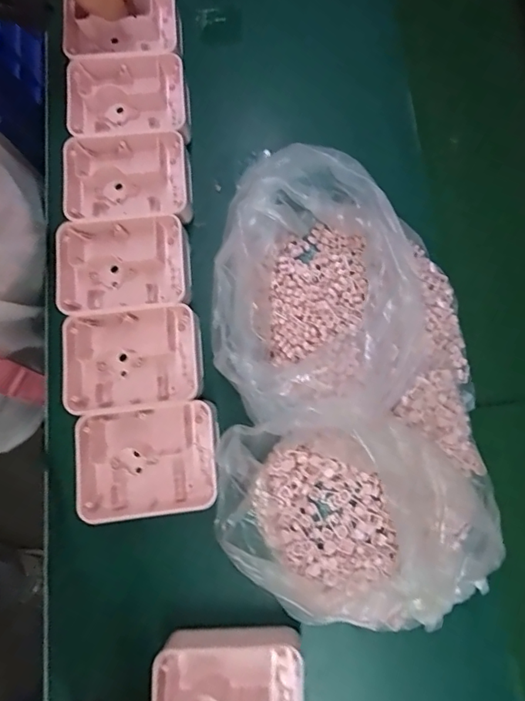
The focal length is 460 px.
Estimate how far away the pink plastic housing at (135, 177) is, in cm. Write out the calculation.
Endpoints: (63, 177), (190, 177)
True size ≈ 14.2 cm
Apparent size = 190 - 63 = 127 px
Depth = focal length * true size / apparent size = 460 * 14.2 / 127 = 51.4 cm
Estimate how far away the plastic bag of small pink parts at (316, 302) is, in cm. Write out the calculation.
Endpoints: (309, 144), (309, 409)
True size ≈ 26.0 cm
Apparent size = 409 - 144 = 265 px
Depth = focal length * true size / apparent size = 460 * 26.0 / 265 = 45.1 cm
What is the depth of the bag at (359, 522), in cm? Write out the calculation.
Endpoints: (214, 522), (500, 522)
True size ≈ 26.2 cm
Apparent size = 500 - 214 = 286 px
Depth = focal length * true size / apparent size = 460 * 26.2 / 286 = 42.1 cm
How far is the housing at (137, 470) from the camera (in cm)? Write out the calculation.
Endpoints: (75, 462), (215, 462)
True size ≈ 13.8 cm
Apparent size = 215 - 75 = 140 px
Depth = focal length * true size / apparent size = 460 * 13.8 / 140 = 45.3 cm
